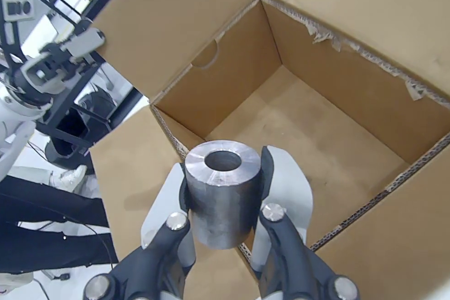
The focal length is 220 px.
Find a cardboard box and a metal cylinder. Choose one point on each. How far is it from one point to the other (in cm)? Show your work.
Cardboard box: at (368, 59), depth ≈ 23.4 cm
Metal cylinder: at (220, 200), depth ≈ 10.1 cm
Offset across the image ≈ 19.9 cm
Depth offset = 23.4 - 10.1 = 13.3 cm
Distance = sqrt(offset across the image^2 + depth offset^2) = sqrt(19.9^2 + 13.3^2) = 23.9 cm
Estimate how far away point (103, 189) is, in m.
0.316
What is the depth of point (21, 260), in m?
0.650
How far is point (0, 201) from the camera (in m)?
0.602
